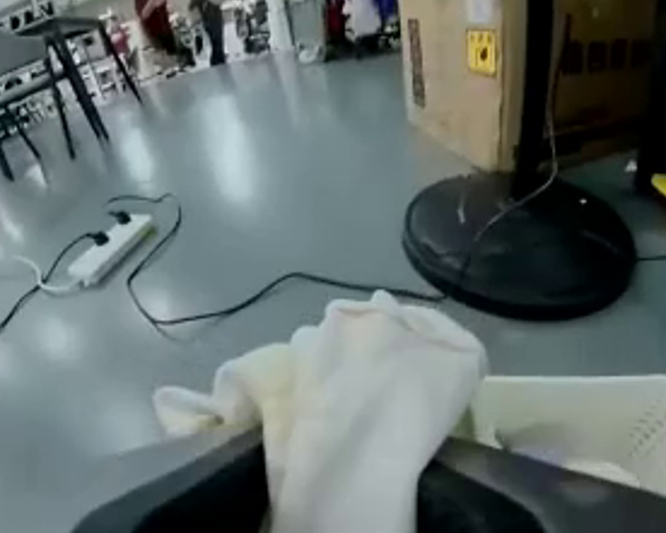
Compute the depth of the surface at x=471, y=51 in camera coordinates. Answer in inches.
roughly 26.9 in

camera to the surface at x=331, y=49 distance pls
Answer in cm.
roughly 265.6 cm

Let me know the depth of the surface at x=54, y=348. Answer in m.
roughly 0.536 m

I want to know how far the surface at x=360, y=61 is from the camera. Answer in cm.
roughly 242.1 cm

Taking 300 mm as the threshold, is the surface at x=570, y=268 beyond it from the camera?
yep

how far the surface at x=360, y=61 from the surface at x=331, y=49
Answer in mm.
roughly 409 mm

